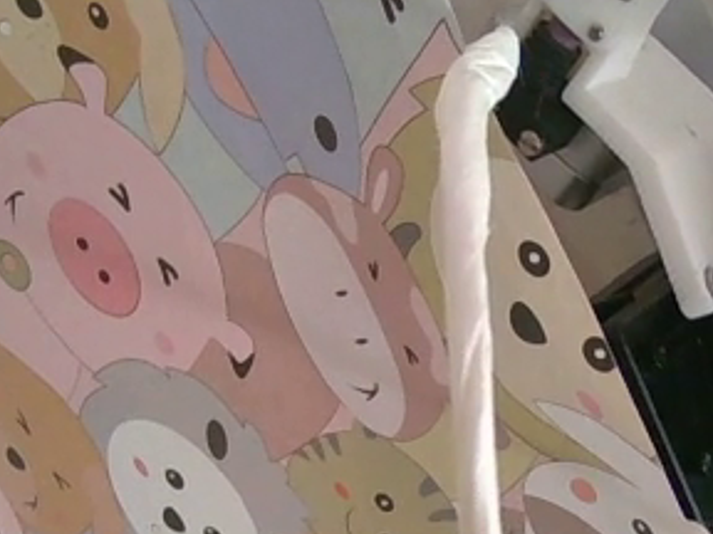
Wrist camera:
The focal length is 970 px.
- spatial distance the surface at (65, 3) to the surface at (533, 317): 0.103 metres.
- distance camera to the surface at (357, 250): 0.169 metres.
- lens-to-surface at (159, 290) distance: 0.202 metres.
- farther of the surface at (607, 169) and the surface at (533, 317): The surface at (607, 169).
